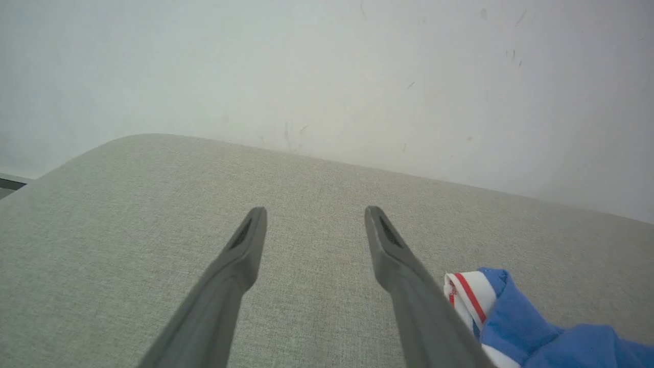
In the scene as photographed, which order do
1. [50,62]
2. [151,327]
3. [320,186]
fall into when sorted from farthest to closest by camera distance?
[50,62] > [320,186] > [151,327]

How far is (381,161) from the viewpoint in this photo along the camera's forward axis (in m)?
0.599

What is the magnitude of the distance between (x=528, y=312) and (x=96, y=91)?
0.868 meters

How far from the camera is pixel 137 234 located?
0.236 m

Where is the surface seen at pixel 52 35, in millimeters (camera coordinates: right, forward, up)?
(-612, 527, 320)

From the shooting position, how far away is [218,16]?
47.6 centimetres

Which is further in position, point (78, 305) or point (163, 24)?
point (163, 24)

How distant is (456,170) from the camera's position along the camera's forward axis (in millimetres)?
587

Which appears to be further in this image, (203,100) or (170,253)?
(203,100)

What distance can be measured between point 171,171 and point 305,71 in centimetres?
31.8

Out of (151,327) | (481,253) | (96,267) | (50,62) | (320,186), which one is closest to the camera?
(151,327)

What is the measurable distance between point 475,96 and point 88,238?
2.034 feet

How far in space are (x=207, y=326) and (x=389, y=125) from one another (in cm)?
53.8

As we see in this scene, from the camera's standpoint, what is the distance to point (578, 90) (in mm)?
464

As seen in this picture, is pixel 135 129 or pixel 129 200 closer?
pixel 129 200

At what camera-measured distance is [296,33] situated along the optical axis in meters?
0.476

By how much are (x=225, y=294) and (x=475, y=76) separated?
0.559 m

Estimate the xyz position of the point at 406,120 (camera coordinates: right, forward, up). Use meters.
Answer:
(0.171, 0.540, 0.120)

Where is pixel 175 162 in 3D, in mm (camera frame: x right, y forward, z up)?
(-215, 360, 21)

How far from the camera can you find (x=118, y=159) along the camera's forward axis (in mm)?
359

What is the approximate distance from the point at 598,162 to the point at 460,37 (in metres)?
0.434

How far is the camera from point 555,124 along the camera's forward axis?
50.4cm

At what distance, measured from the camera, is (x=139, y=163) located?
349mm
